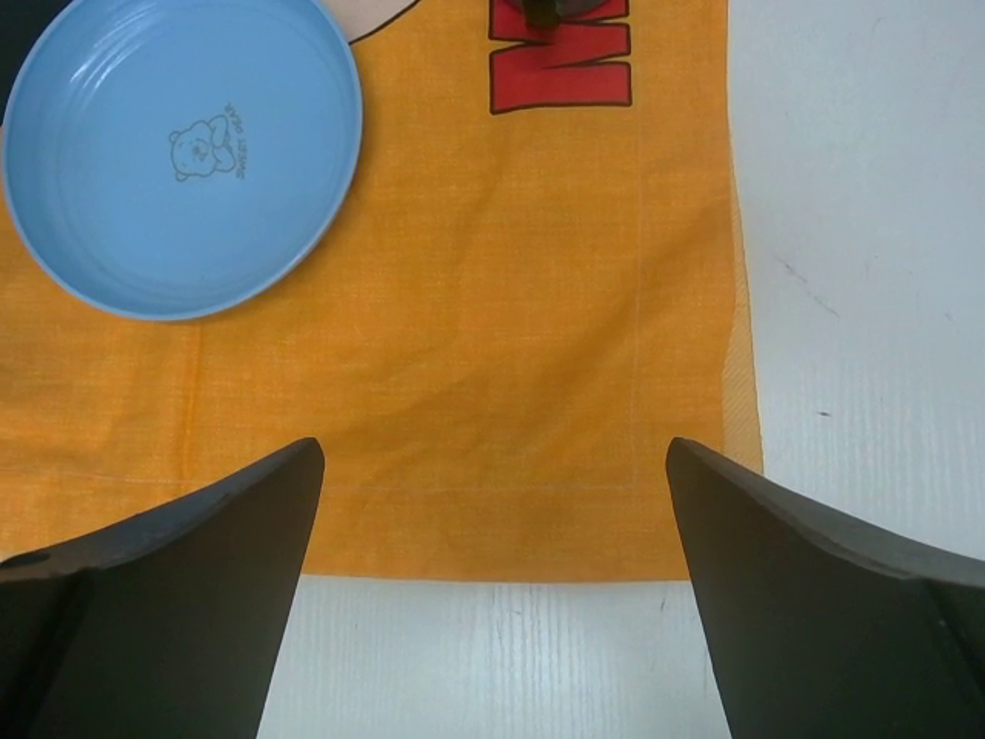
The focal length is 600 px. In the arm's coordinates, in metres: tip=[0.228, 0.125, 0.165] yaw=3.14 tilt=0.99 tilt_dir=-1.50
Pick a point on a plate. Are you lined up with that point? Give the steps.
Plate: at (182, 154)
Going straight down, the gripper lands at: (525, 445)
Offset right in the picture ≈ -0.190 m
Offset up in the picture ≈ 0.161 m
Picture right, in the arm's axes = (cos(yaw), sin(yaw)) = (cos(3.14), sin(3.14)) = (-1.000, 0.002)
Picture up, in the arm's axes = (-sin(yaw), cos(yaw)) = (-0.002, -1.000)
Move = offset right * picture right + offset up * picture up = -0.190 * (-1.000, 0.002) + 0.161 * (-0.002, -1.000) = (0.190, -0.161) m
Goal = tip + move = (0.228, 0.125) + (0.190, -0.161) = (0.418, -0.036) m
Distance to move = sqrt(0.190^2 + (-0.161)^2) = 0.249 m
Lined up (within 0.02 m)? 0.249 >= 0.02, so no
